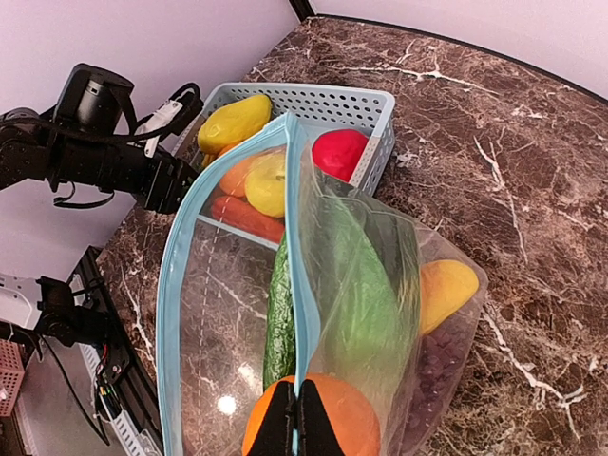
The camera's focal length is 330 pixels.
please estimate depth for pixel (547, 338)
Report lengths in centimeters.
23.9cm
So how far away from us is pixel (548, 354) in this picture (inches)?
9.2in
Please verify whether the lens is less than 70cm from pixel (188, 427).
yes
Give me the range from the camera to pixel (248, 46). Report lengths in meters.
0.620m
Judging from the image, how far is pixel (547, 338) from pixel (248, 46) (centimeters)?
71.8cm
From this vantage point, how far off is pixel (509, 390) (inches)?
9.3in
